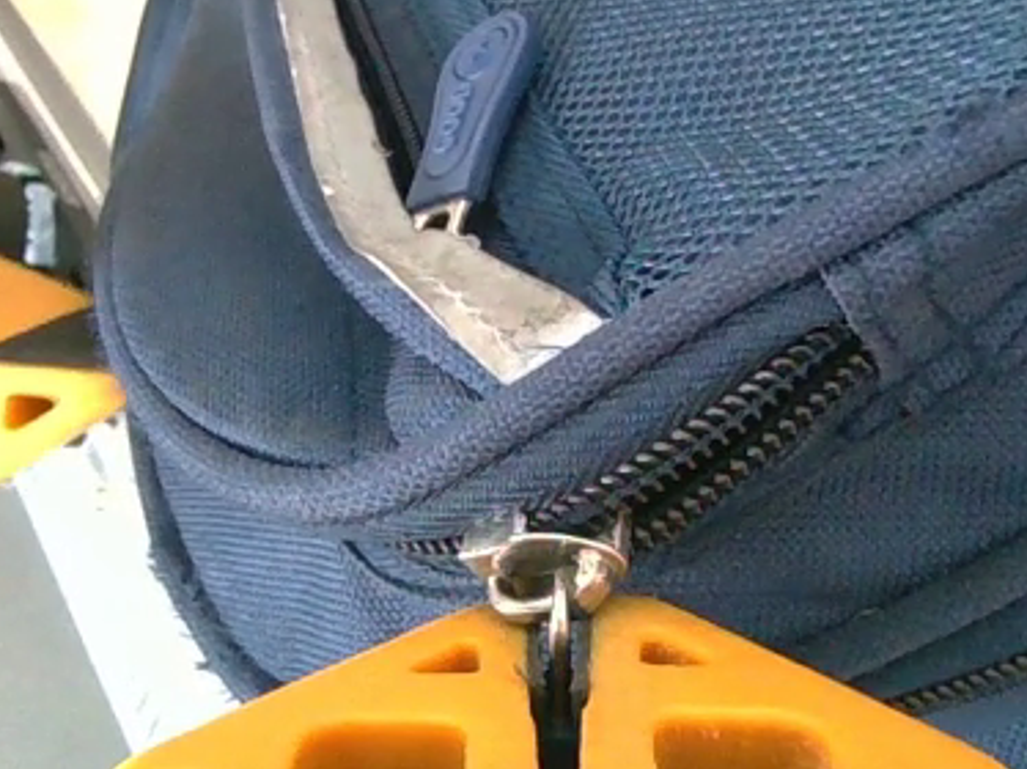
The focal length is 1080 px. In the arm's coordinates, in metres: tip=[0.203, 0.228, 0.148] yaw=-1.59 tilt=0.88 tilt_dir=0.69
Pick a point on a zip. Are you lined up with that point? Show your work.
Zip: at (745, 407)
Spot straight below the gripper: (665, 629)
Gap right in the picture ~ 0.018 m
Gap up in the picture ~ 0.021 m
Picture right, in the arm's axes = (cos(yaw), sin(yaw)) = (cos(-1.59), sin(-1.59)) = (-0.019, -1.000)
Picture up, in the arm's axes = (-sin(yaw), cos(yaw)) = (1.000, -0.019)
Move = gap right * picture right + gap up * picture up = 0.018 * (-0.019, -1.000) + 0.021 * (1.000, -0.019) = (0.021, -0.018) m
Target = tip + move = (0.203, 0.228) + (0.021, -0.018) = (0.224, 0.210) m
Distance to move = sqrt(0.021**2 + (-0.018)**2) = 0.028 m
Lined up (within 0.02 m)? 0.028 >= 0.02, so no
